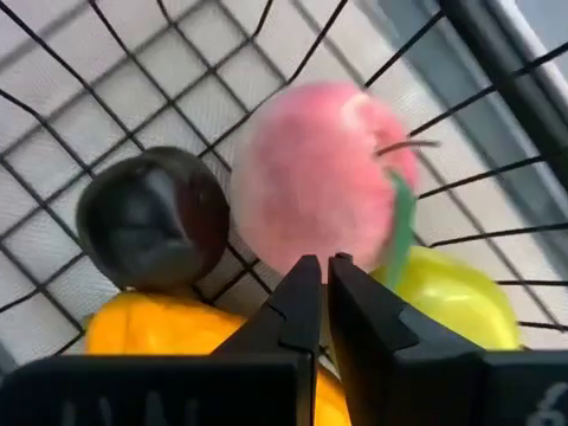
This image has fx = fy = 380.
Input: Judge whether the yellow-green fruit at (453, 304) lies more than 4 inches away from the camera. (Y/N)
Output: Y
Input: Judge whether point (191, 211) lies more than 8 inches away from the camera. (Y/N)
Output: N
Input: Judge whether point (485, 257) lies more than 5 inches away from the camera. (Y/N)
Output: Y
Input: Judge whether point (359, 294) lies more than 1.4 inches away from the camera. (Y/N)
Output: Y
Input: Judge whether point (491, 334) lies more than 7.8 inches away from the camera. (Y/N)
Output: N
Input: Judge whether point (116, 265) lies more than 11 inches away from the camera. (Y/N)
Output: N
